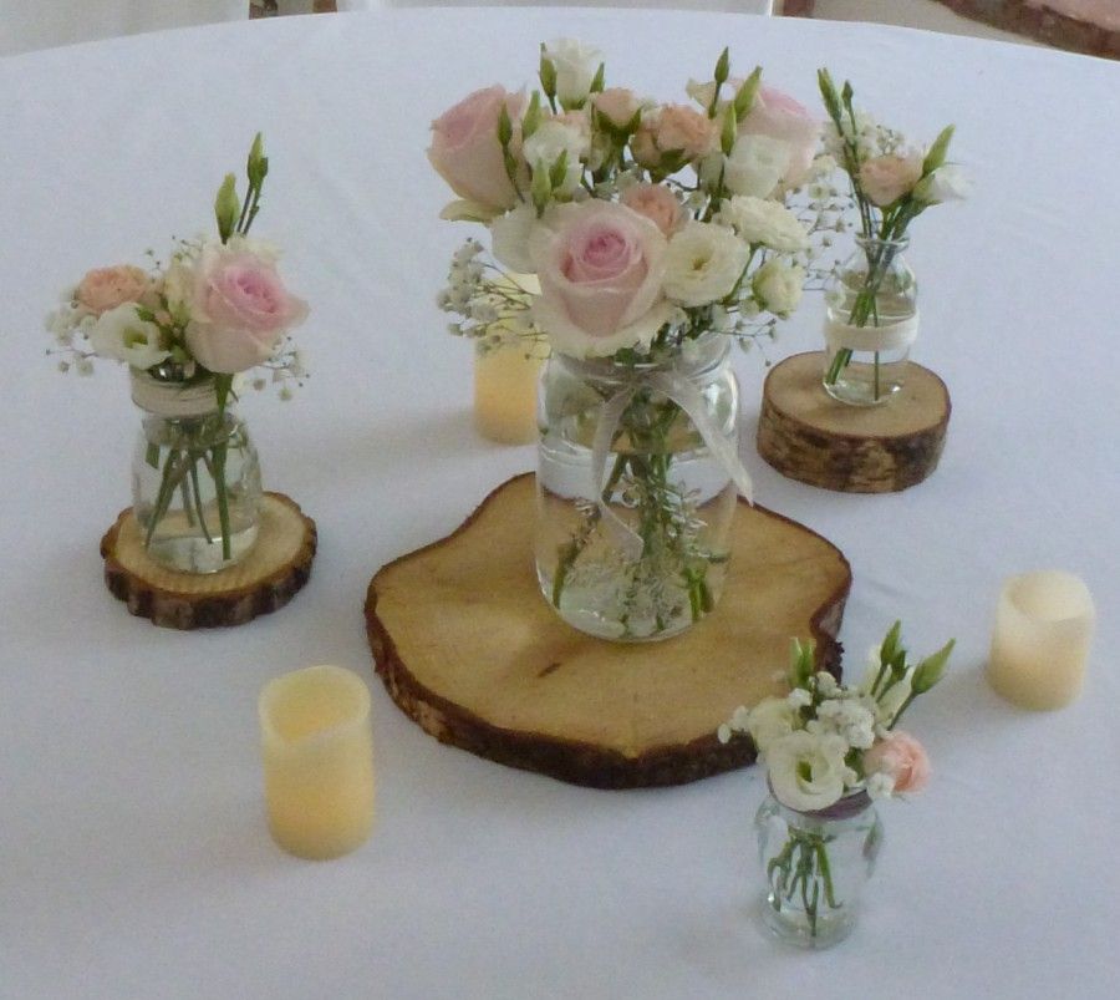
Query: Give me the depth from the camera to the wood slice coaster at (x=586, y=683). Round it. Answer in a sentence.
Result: Its depth is about 103 centimeters.
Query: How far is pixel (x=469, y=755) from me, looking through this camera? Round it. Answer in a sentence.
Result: I'd estimate 101 centimeters.
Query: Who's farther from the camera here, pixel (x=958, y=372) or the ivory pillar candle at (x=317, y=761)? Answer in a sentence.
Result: That would be pixel (x=958, y=372).
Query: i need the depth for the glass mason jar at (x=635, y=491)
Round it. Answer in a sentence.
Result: Its depth is about 104 centimeters.
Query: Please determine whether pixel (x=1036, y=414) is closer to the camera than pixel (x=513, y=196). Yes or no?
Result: no
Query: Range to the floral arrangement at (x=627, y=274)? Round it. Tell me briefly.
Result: Looks like 92 centimeters.
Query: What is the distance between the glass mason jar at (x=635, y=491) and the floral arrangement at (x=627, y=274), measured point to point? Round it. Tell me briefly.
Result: About 15 centimeters apart.
